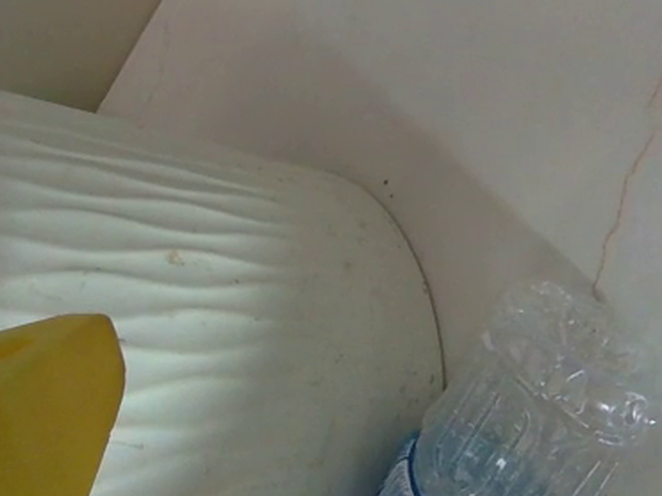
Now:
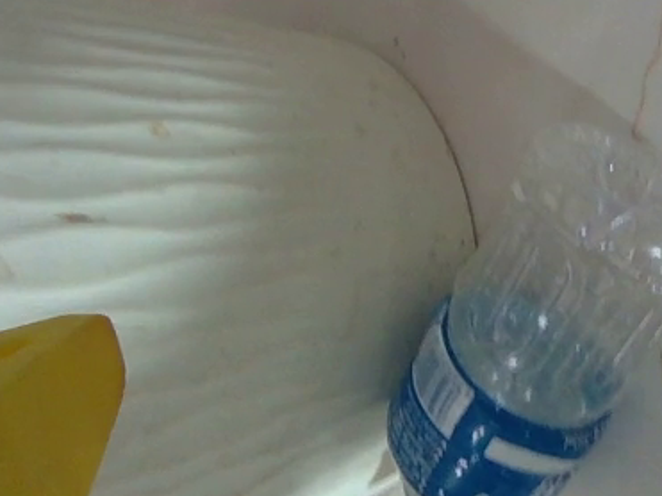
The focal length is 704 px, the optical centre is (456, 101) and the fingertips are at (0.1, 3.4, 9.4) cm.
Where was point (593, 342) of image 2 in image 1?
[546, 487]
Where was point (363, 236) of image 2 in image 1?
[342, 367]
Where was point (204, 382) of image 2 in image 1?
out of view
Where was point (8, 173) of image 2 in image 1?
[42, 293]
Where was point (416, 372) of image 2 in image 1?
out of view
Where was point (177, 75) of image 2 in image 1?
[194, 208]
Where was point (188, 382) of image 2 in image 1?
out of view
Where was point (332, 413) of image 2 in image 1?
out of view
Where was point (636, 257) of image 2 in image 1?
[587, 410]
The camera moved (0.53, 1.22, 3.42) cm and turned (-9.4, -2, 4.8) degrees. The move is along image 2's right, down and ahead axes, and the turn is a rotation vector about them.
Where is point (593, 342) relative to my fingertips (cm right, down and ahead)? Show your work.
Match in image 1: (546, 487)
Lens distortion: small
With the camera's turn undone = (546, 487) rotated by (9.4, 2, -4.8) degrees = (589, 341)
Disparity in x = 589 - 593 = -4 px, too small to triangulate
Depth ~ 18.8 cm
Right of the camera = (x - centre x) * depth / focal length = (593 - 456) * 18.8 / 704 = 3.7 cm
Down from the camera = (y - centre y) * depth / focal length = (342 - 101) * 18.8 / 704 = 6.4 cm
Offset = (right, down, depth) - fingertips = (3.7, 6.4, 18.8) - (0.1, 3.4, 9.4) = (3.6, 3.0, 9.4) cm
If I closed now, would that point be between the fingertips? no
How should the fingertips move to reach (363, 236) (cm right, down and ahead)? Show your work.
Match in image 1: (342, 367)
Lens distortion: small
With the camera's turn undone = (342, 367) rotated by (9.4, 2, -4.8) degrees = (389, 248)
Disparity in x = 389 - 363 = 26 px
Pixels from centre = 389 - 456 = -67 px
Depth = (focal length * move right - pixels from centre * move ahead) / disparity = (704 * 0.53 - (-67) * 3.42) / 26 = (373.12 - (-229.14)) / 26 = 602.26 / 26 = 23.2 cm
Right of the camera = (x - centre x) * depth / focal length = (363 - 456) * 23.2 / 704 = -3.1 cm
Down from the camera = (y - centre y) * depth / focal length = (236 - 101) * 23.2 / 704 = 4.4 cm
Offset = (right, down, depth) - fingertips = (-3.1, 4.4, 23.2) - (0.1, 3.4, 9.4) = (-3.2, 1.0, 13.8) cm
If I closed now, would that point be between the fingertips? no
